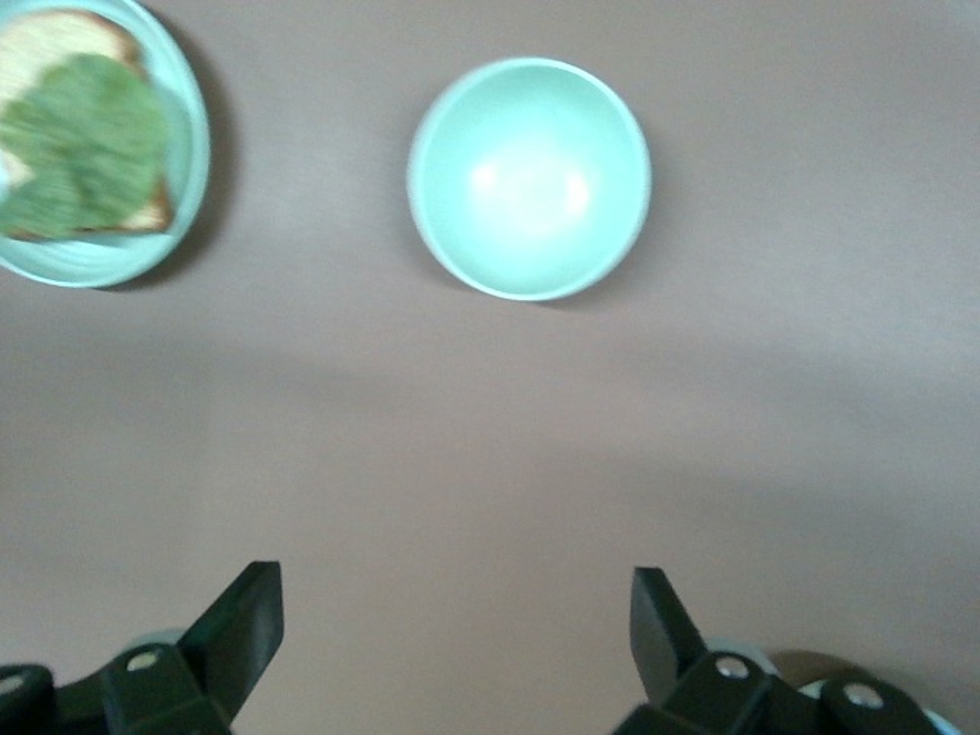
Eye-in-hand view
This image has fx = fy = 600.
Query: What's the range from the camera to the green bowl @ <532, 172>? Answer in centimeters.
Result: Approx. 38.5cm
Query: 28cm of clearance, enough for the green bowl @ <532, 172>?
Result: Yes
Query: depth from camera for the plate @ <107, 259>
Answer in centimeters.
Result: Approx. 42.1cm
